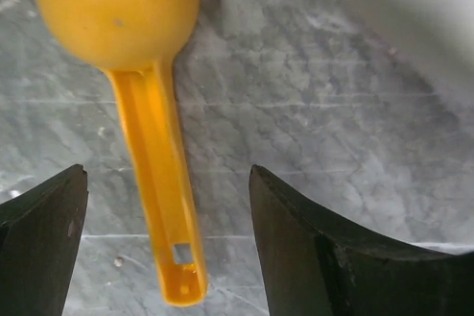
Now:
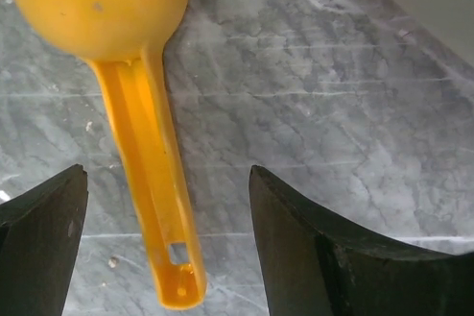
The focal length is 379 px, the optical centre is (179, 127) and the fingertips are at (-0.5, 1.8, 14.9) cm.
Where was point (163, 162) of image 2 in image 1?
[170, 165]
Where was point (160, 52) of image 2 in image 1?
[170, 63]
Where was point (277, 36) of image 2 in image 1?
[278, 52]
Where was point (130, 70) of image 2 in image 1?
[142, 79]
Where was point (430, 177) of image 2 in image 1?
[420, 185]
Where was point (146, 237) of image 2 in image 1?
[152, 237]
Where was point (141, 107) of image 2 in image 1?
[151, 113]
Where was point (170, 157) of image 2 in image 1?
[177, 160]
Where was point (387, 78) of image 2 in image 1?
[379, 92]
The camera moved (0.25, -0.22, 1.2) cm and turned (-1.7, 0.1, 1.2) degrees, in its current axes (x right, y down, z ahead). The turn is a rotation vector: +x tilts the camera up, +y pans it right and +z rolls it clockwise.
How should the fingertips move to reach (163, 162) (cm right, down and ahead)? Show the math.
Same point in image 1: (170, 165)
Lens distortion: small
Corrected for the turn = (170, 165) rotated by (1.7, -0.1, -1.2) degrees = (170, 154)
Shift in y = 154 - 162 = -8 px, too small to triangulate
Depth ≈ 15.2 cm
Right of the camera = (x - centre x) × depth / focal length = (163 - 179) × 15.2 / 379 = -0.6 cm
Down from the camera = (y - centre y) × depth / focal length = (162 - 127) × 15.2 / 379 = 1.4 cm
Offset = (right, down, depth) - fingertips = (-0.6, 1.4, 15.2) - (-0.5, 1.8, 14.9) = (-0.1, -0.4, 0.3) cm
Is that point where the fingertips would close? maybe
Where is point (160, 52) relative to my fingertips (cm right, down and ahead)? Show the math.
Same point in image 1: (170, 63)
Lens distortion: small
Corrected for the turn = (170, 63) rotated by (1.7, -0.1, -1.2) degrees = (168, 52)
Shift in x = 168 - 160 = 8 px, too small to triangulate
Depth ≈ 13.6 cm
Right of the camera = (x - centre x) × depth / focal length = (160 - 179) × 13.6 / 379 = -0.7 cm
Down from the camera = (y - centre y) × depth / focal length = (52 - 127) × 13.6 / 379 = -2.7 cm
Offset = (right, down, depth) - fingertips = (-0.7, -2.7, 13.6) - (-0.5, 1.8, 14.9) = (-0.2, -4.5, -1.3) cm
Is that point where the fingertips would close? no
